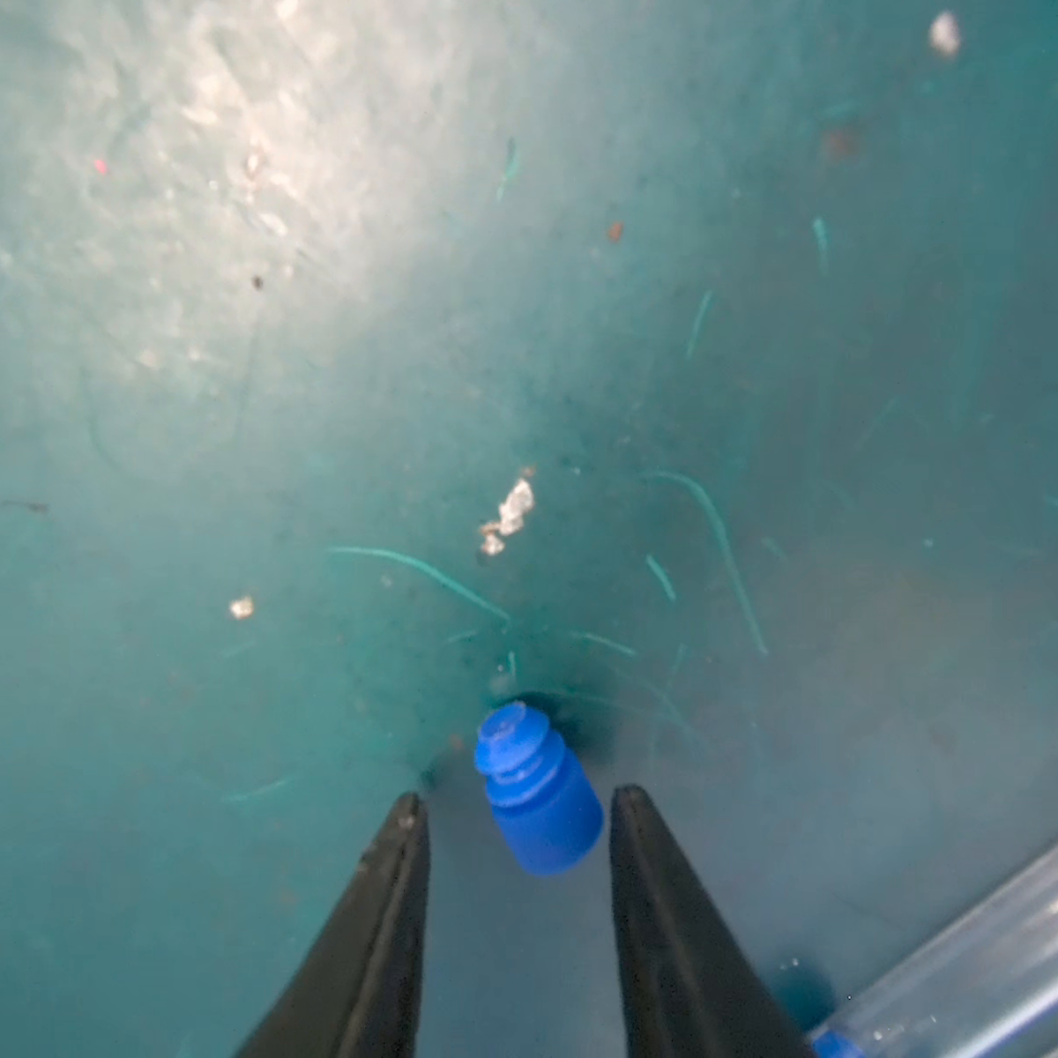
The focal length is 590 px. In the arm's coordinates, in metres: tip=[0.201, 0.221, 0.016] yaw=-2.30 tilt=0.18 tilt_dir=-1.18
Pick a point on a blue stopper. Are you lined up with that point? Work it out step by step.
Blue stopper: pixel (549, 813)
Going straight down, the gripper lands at: (509, 833)
Error right in the image: about 0.005 m
Error up in the image: about 0.009 m
Image right, in the arm's axes = (cos(yaw), sin(yaw)) = (cos(-2.30), sin(-2.30)) = (-0.666, -0.746)
Image up, in the arm's axes = (-sin(yaw), cos(yaw)) = (0.746, -0.666)
Move = error right * image right + error up * image up = 0.005 * (-0.666, -0.746) + 0.009 * (0.746, -0.666) = (0.003, -0.010) m
New position = tip + move = (0.201, 0.221) + (0.003, -0.010) = (0.204, 0.211) m
Length of the move = sqrt(0.003^2 + (-0.010)^2) = 0.010 m
Lined up (within 0.02 m)? 0.010 < 0.02, so yes
